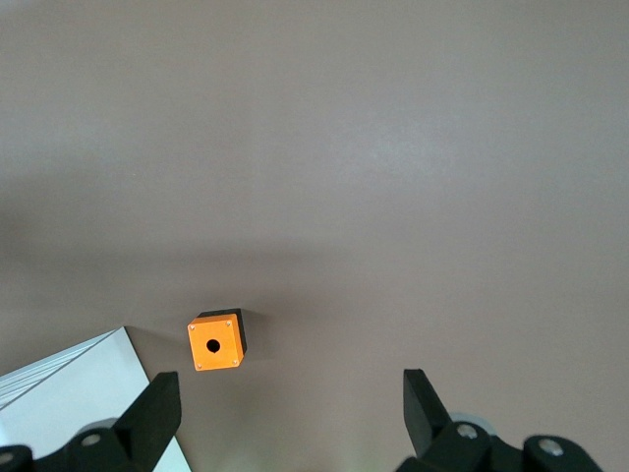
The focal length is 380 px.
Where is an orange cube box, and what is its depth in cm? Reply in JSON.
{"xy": [217, 331], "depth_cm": 59.2}
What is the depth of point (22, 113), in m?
0.621
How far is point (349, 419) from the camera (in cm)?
67.3
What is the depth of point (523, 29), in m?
0.575
